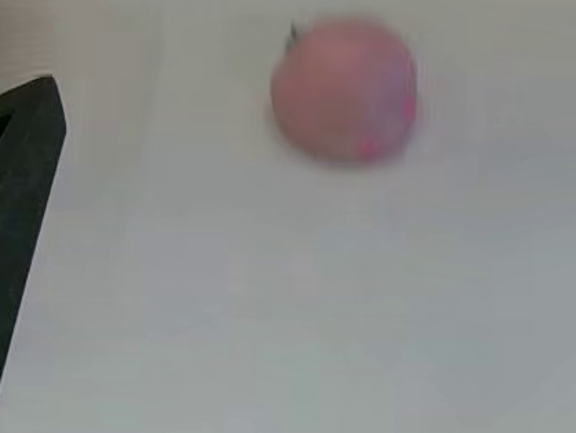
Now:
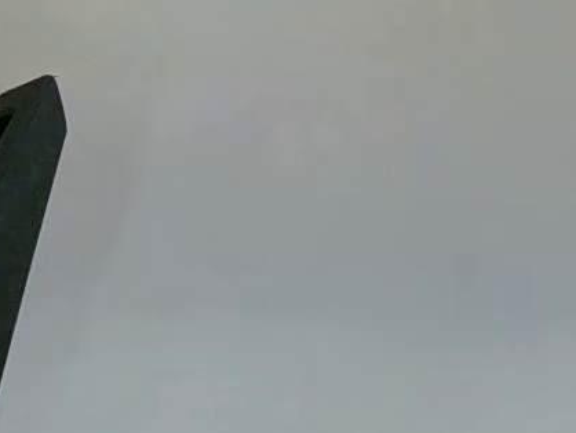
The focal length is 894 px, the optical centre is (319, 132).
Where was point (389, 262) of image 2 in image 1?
[412, 147]
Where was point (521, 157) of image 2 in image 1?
[543, 23]
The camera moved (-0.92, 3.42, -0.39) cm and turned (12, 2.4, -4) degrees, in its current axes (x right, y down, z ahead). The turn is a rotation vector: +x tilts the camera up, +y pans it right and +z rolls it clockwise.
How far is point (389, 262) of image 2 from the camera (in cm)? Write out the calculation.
Match in image 1: (412, 147)
Lens distortion: small
Without the rotation = (412, 147) rotated by (-12, -2.4, 4) degrees = (368, 343)
Disparity in y = 343 - 262 = 81 px
Pixels from centre = 343 - 132 = 211 px
Depth = (focal length × move down - pixels from centre × move ahead) / disparity = (894 × 3.42 - 211 × (-0.39)) / 81 = (3057.48 - (-82.29)) / 81 = 3139.77 / 81 = 38.8 cm
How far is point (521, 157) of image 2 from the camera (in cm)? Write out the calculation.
Match in image 1: (543, 23)
Lens distortion: small
Without the rotation = (543, 23) rotated by (-12, -2.4, 4) degrees = (504, 225)
Disparity in y = 225 - 157 = 68 px
Pixels from centre = 225 - 132 = 93 px
Depth = (focal length × move down - pixels from centre × move ahead) / disparity = (894 × 3.42 - 93 × (-0.39)) / 68 = (3057.48 - (-36.27)) / 68 = 3093.75 / 68 = 45.5 cm
